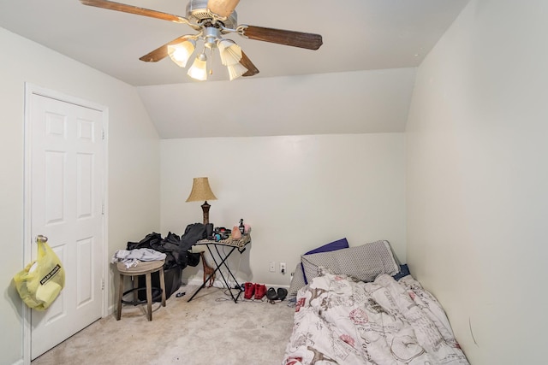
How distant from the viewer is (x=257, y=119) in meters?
3.14

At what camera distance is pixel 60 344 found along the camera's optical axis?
220cm

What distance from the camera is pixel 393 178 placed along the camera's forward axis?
3072 millimetres

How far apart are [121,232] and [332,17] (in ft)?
9.16

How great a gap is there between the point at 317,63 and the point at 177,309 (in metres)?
2.75

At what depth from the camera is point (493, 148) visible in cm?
137

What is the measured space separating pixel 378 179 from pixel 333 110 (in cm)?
95

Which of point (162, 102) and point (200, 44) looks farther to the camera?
point (162, 102)

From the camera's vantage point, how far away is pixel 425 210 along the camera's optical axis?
2389 mm

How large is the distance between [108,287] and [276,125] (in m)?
2.45

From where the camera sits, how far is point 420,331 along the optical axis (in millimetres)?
1821

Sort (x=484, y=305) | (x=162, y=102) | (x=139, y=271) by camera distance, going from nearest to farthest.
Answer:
(x=484, y=305), (x=139, y=271), (x=162, y=102)

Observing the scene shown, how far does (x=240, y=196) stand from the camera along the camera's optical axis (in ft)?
11.1

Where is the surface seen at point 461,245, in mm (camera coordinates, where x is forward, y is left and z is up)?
(1712, -1189, -403)

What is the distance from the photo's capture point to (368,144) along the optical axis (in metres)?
3.12

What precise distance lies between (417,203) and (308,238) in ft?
4.08

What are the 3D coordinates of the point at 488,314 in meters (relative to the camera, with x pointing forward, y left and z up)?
(1.43, -1.14, -0.70)

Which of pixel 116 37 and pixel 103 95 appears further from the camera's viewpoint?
pixel 103 95

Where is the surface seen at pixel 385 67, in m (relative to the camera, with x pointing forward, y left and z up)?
(2.48, -1.03, 1.07)

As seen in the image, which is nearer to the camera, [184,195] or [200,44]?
[200,44]

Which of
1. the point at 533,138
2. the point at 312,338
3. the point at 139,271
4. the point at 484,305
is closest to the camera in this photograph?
the point at 533,138

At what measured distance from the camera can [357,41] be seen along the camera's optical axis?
200cm

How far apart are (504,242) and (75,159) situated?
10.1 feet
